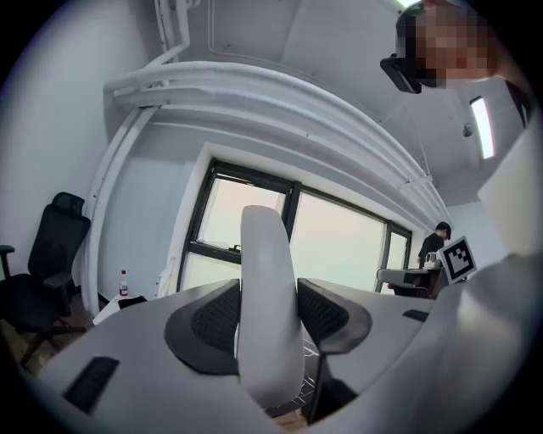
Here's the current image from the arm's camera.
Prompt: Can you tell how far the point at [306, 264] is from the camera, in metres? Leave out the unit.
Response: 1.318

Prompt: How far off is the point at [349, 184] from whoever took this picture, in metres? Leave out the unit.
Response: 1.138

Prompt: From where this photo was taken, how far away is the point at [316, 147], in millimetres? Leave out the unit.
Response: 1029

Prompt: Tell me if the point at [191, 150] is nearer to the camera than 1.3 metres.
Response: yes

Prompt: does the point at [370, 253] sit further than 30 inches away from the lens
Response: yes

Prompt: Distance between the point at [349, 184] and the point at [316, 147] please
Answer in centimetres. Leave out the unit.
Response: 48.9

